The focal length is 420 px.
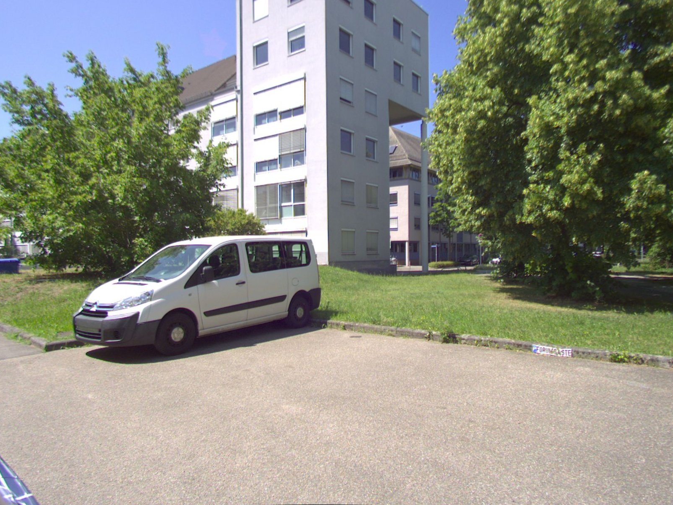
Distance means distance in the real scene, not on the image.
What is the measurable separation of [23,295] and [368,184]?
68.2 feet

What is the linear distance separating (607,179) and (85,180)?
48.6 ft

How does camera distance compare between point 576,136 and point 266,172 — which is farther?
point 266,172

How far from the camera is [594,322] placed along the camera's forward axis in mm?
7174

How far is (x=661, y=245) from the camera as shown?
1118 inches

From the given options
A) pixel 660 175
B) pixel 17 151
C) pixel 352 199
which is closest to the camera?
pixel 660 175

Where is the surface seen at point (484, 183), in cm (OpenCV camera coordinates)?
(430, -196, 1235)

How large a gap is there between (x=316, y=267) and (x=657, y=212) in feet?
26.1

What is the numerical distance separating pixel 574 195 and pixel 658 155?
6.93 feet

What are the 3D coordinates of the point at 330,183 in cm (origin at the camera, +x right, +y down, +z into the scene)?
(-34, -400, 2502)

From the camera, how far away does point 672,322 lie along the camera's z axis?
7.07 meters

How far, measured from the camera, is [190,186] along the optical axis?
47.6 ft

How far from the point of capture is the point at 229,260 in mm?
7841

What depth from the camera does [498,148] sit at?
38.9 feet

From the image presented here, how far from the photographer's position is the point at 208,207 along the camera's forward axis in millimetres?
14262

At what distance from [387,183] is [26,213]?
2159 cm

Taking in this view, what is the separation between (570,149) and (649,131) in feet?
7.39

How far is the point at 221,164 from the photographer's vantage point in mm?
13919

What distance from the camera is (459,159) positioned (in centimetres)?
1269

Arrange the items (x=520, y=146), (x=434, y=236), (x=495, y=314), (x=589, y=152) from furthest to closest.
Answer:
(x=434, y=236) → (x=520, y=146) → (x=589, y=152) → (x=495, y=314)

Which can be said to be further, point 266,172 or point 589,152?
point 266,172

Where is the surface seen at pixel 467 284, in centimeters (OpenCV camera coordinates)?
(511, 121, 1663)

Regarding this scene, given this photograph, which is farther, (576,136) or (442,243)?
(442,243)
